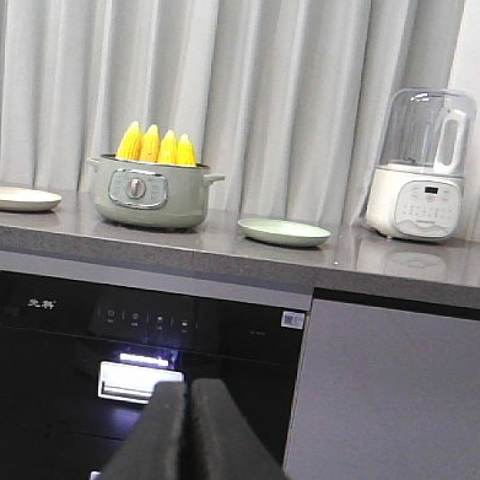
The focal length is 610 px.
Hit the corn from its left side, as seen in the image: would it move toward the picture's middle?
yes

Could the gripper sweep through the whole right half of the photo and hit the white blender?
yes

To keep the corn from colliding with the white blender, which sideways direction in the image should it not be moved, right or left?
right

